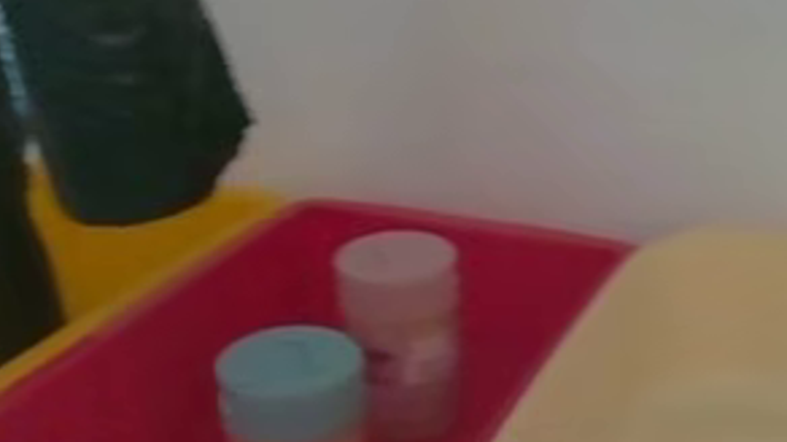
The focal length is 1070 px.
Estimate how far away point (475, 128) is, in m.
0.53
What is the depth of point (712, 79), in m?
0.48
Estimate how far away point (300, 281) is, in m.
0.53
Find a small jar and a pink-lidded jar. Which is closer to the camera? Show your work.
Small jar: at (292, 381), depth: about 35.1 cm
Pink-lidded jar: at (394, 273), depth: about 42.5 cm
Depths: 35.1 < 42.5
Closer: small jar
